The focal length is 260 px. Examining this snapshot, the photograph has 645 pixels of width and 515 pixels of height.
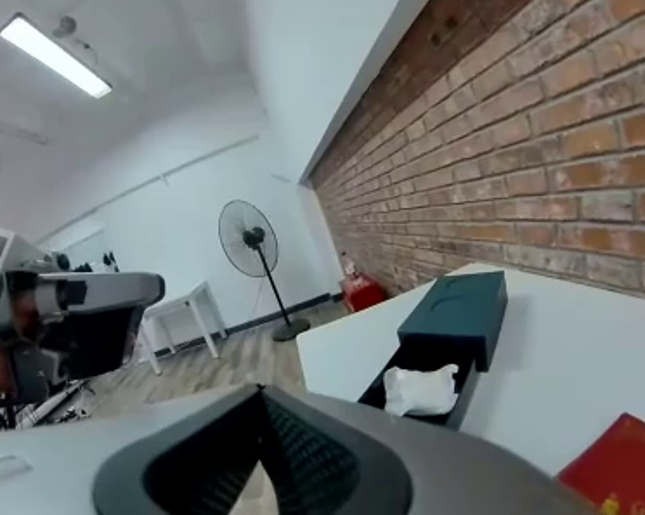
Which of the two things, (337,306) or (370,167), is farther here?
(337,306)

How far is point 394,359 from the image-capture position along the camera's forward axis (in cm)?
42.2

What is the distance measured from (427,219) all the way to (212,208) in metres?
2.449

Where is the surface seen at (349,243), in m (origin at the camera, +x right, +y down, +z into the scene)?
(0.234, -0.120, 2.284)

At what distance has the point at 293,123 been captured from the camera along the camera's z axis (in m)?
1.822

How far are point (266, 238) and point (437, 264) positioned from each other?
2.032 meters

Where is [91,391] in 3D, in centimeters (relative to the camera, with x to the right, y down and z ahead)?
(-264.1, 162.7, 209.7)

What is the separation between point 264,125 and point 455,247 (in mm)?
2599

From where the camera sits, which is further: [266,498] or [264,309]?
[264,309]

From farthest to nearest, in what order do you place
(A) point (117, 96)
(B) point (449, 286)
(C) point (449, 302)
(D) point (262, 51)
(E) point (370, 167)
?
(A) point (117, 96), (D) point (262, 51), (E) point (370, 167), (B) point (449, 286), (C) point (449, 302)

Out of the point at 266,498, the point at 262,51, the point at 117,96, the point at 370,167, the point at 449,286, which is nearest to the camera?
the point at 449,286

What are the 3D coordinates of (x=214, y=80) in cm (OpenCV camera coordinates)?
(-119.6, -213.5, 256.4)

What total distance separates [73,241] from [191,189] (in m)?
1.880

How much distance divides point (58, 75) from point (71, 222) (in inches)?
74.24

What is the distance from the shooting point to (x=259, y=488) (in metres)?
0.929

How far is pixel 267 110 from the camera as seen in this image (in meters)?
2.610

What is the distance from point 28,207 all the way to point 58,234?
2.476ft

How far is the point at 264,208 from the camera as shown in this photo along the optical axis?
286.5 cm

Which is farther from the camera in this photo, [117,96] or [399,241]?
[117,96]

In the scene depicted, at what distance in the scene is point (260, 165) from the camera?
110.01 inches

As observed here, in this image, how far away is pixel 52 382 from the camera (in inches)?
5.22

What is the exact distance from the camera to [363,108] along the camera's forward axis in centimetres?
110.8

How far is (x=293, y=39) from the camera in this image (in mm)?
1057
